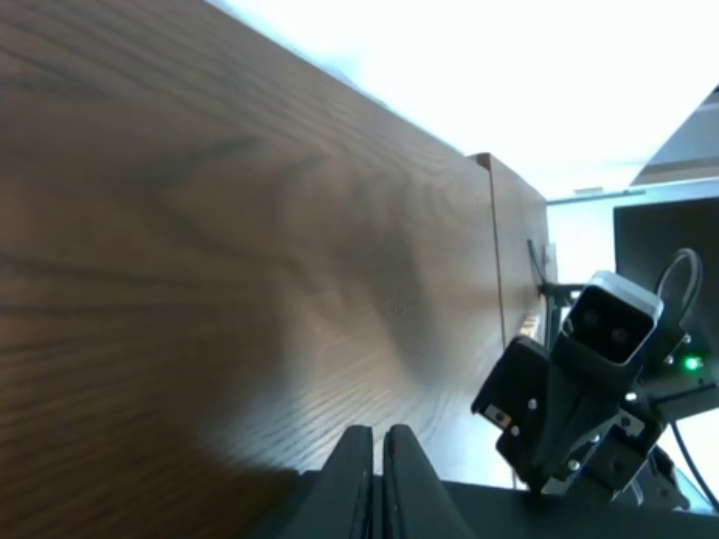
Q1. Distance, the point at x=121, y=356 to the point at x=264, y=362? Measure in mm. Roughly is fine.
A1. around 99 millimeters

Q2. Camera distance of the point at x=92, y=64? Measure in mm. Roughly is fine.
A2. around 207 millimeters

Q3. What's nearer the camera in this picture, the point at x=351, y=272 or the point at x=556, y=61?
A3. the point at x=351, y=272

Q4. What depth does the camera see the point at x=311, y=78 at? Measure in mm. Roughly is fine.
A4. around 377 millimeters

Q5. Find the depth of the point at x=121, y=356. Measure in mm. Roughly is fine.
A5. around 209 millimeters

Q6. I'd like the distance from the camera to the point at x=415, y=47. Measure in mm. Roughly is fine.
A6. around 425 millimeters

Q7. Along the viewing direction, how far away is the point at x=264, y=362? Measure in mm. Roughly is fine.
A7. around 297 millimeters

